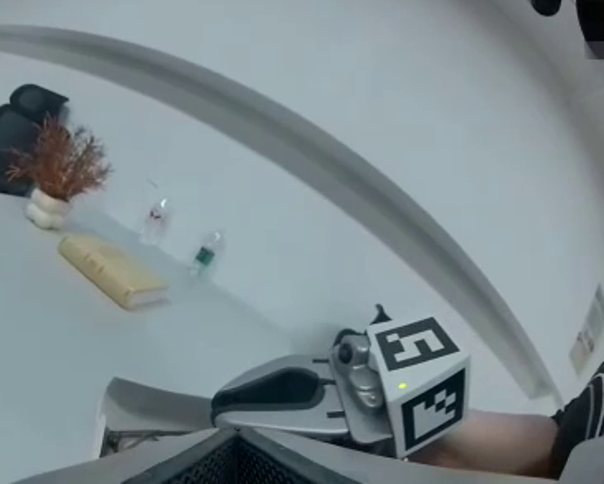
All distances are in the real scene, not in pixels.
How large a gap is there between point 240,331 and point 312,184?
2.243 feet

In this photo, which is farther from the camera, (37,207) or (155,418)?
(37,207)

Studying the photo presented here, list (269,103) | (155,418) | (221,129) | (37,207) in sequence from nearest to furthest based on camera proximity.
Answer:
(155,418), (37,207), (269,103), (221,129)

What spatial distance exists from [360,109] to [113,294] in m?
1.027

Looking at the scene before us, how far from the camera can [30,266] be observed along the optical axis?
0.262 metres

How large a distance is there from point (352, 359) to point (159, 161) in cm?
111.1

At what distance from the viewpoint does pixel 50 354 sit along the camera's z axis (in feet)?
0.540

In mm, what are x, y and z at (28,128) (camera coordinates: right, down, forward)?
(-1224, -673, 756)

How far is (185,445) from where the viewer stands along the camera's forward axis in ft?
0.216

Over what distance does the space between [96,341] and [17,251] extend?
0.257 metres

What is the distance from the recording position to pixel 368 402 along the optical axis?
0.506 ft

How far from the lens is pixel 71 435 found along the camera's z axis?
109mm

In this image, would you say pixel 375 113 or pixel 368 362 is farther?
pixel 375 113

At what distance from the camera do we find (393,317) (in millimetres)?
1126

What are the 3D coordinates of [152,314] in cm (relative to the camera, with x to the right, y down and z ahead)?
(-29.3, 13.6, 41.9)

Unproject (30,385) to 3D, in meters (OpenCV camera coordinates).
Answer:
(-0.246, 0.121, 0.115)

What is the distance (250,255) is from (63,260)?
28.04 inches

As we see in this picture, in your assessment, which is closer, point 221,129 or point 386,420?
point 386,420

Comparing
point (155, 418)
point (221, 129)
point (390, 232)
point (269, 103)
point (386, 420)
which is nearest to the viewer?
point (386, 420)

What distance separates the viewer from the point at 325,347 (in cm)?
106.1

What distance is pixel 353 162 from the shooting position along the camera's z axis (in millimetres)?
1026

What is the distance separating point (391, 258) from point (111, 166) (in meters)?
1.317

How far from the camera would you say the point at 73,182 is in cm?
43.6
